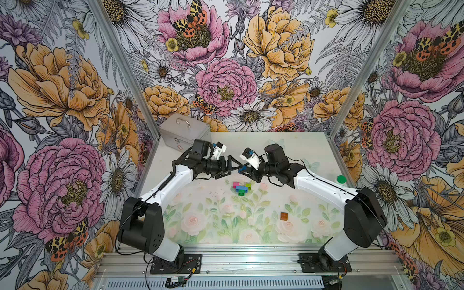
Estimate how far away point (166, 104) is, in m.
1.096
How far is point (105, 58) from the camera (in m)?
0.790
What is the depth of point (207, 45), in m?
0.853
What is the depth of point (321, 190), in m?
0.536
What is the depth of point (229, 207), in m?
0.913
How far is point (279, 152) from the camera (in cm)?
66.2
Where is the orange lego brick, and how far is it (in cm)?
(283, 216), 86.9 cm
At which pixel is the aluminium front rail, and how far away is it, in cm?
(225, 262), 77.3 cm
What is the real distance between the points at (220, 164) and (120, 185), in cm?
53.1
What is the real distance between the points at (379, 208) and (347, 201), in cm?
8.8
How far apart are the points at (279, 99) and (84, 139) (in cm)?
93.6
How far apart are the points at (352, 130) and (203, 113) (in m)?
0.894
